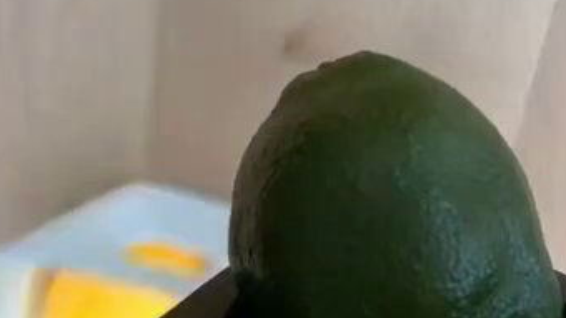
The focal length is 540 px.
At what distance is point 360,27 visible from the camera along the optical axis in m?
0.198

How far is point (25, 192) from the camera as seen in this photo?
9.07 inches

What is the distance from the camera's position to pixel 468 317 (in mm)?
70

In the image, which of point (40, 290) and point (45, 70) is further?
point (45, 70)

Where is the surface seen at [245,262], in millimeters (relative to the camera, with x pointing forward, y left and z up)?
(86, 6, -16)

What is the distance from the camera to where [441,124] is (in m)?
0.077

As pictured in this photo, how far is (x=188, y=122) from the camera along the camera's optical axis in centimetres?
21.5

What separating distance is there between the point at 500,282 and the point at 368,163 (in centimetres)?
2.5

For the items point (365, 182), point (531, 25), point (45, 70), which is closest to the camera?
point (365, 182)

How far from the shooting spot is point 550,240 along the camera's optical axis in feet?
0.697

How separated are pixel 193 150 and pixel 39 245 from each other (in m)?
0.077

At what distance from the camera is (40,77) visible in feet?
0.708

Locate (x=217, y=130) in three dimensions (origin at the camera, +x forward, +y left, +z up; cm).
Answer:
(21.4, 2.5, 1.1)

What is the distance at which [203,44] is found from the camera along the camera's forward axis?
20.6 cm

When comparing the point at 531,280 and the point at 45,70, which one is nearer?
the point at 531,280

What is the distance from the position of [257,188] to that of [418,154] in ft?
0.085

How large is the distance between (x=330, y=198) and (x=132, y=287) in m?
0.089

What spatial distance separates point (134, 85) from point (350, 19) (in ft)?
0.279

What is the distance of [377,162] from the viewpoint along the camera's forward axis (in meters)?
0.074

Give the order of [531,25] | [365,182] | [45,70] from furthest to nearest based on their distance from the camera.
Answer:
1. [45,70]
2. [531,25]
3. [365,182]

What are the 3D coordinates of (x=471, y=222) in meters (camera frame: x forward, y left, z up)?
(0.073, -0.026, -0.009)

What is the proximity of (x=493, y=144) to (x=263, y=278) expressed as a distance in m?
0.040
